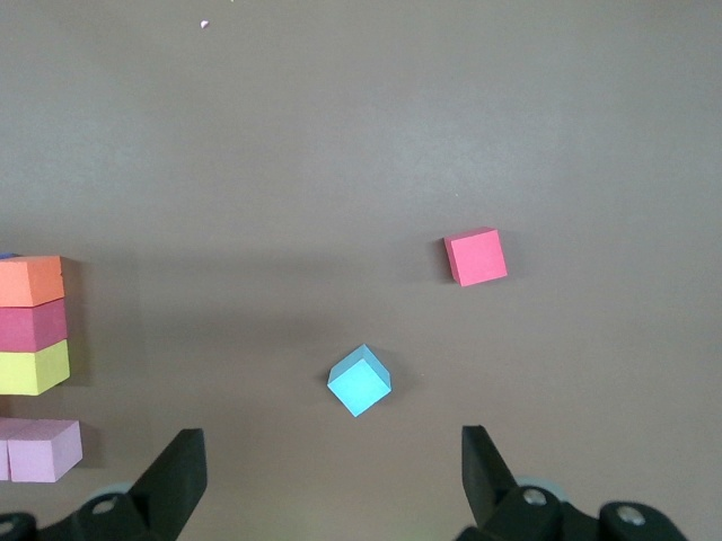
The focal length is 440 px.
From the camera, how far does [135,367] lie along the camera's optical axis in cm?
63.7

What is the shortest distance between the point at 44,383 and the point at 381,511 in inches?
20.29

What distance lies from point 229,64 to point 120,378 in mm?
472

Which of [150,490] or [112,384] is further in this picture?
[112,384]

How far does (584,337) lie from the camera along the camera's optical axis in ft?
2.02

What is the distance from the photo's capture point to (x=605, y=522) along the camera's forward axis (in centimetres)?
9.6

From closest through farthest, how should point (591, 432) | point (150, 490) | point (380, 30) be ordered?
1. point (150, 490)
2. point (380, 30)
3. point (591, 432)

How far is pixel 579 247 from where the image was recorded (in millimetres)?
595

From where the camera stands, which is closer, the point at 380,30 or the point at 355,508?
the point at 380,30

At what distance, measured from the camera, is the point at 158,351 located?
0.63 metres

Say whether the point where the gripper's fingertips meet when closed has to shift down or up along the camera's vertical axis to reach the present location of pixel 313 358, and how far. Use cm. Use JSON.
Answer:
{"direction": "down", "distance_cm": 6.5}

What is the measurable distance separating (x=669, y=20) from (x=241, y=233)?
0.62 m

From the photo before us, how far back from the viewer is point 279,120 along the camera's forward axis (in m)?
0.58

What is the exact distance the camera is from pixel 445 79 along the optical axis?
56.4 centimetres

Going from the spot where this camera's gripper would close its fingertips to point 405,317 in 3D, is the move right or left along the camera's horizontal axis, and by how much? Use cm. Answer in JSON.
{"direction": "right", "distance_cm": 7.0}

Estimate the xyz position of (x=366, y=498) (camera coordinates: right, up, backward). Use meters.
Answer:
(0.003, -0.347, -0.664)

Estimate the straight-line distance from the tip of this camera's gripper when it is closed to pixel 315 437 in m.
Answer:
0.52

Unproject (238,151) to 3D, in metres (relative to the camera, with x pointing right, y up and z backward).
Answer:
(-0.168, 0.162, -0.585)

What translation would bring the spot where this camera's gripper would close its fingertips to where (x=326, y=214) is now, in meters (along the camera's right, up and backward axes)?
(-0.040, 0.138, -0.432)

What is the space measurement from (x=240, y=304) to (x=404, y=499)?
1.264 feet

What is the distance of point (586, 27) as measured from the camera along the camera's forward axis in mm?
550

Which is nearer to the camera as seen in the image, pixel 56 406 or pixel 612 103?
pixel 612 103

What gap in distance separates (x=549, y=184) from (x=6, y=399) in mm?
848

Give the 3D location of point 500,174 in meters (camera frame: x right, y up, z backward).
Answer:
(0.182, 0.131, -0.582)

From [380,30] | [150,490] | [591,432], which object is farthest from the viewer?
[591,432]

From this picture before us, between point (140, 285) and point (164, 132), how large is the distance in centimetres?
21.6

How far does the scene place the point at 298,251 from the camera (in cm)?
60.5
